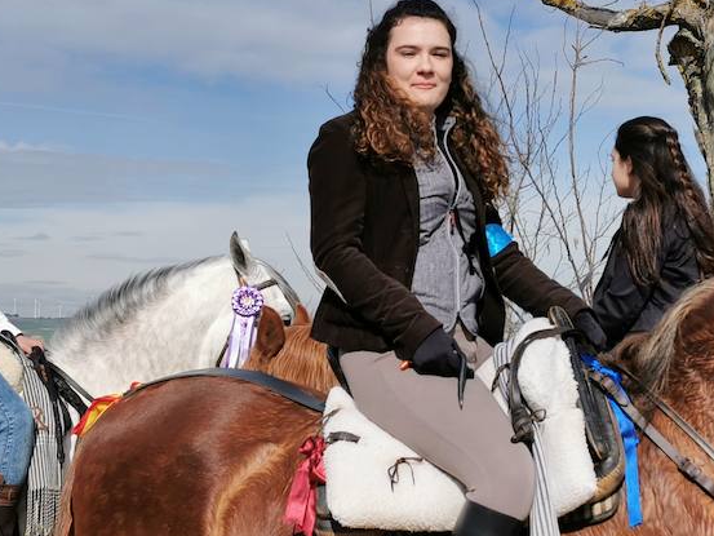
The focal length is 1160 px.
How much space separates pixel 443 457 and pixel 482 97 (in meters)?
1.12

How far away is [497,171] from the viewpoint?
10.9 feet

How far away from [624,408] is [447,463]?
49cm

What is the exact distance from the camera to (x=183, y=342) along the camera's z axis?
528 cm

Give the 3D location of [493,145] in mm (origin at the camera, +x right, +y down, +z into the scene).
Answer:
(395, -352, 3317)

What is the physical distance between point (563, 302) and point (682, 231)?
153 cm

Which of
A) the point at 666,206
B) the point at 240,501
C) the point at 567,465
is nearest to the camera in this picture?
the point at 567,465

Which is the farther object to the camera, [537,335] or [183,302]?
[183,302]

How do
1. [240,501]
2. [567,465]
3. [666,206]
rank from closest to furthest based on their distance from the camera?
[567,465] → [240,501] → [666,206]

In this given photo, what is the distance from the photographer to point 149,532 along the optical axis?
3457 mm

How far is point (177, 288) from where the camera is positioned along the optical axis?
534cm

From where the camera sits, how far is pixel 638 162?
183 inches

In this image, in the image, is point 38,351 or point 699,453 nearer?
point 699,453

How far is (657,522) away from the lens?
276 cm

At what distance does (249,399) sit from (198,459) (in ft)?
0.84

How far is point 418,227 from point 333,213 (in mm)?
261

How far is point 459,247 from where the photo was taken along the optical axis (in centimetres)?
323

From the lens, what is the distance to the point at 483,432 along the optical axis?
2.88m

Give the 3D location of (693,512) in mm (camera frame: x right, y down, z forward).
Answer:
(827, 603, 2751)

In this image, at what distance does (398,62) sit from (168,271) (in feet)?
8.11

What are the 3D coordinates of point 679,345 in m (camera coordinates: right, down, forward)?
(0.88, 0.21, 3.05)

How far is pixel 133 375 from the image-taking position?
526 centimetres
